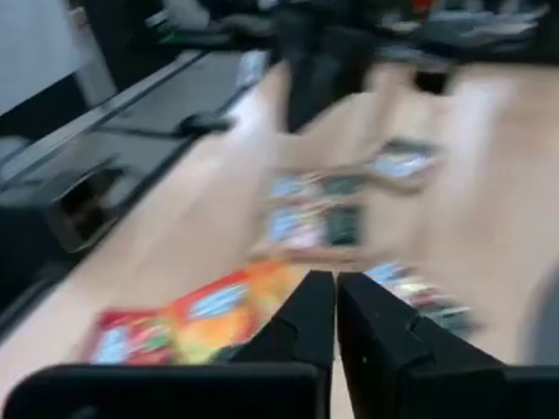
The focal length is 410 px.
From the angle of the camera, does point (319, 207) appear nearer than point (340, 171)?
Yes

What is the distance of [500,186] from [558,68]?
0.292m

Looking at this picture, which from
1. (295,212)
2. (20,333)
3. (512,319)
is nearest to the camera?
(512,319)

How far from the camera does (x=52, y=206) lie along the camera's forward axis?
0.269m

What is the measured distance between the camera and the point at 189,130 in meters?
0.446

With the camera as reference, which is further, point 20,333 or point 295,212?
point 295,212

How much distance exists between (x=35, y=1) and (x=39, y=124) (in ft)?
1.906

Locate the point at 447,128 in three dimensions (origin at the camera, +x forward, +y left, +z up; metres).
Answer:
(0.407, -0.170, 0.083)

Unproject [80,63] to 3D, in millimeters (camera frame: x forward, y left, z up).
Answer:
(2283, 1106, 809)

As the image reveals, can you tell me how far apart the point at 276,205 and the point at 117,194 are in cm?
13.7

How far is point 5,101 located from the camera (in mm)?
1911

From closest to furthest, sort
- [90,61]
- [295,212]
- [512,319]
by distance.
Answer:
1. [512,319]
2. [295,212]
3. [90,61]

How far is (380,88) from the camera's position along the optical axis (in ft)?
1.626

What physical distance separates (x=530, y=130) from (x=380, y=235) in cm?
22.0

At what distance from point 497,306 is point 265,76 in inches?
16.76

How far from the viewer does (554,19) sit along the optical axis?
1.601ft

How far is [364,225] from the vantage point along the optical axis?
301mm

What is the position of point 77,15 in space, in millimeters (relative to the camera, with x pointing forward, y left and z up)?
(2219, 1091, 1048)

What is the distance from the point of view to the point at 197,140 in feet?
1.408

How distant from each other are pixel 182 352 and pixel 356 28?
22.9cm

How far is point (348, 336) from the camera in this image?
87mm

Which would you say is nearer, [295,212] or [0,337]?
[0,337]

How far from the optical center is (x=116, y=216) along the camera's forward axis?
1.105 ft
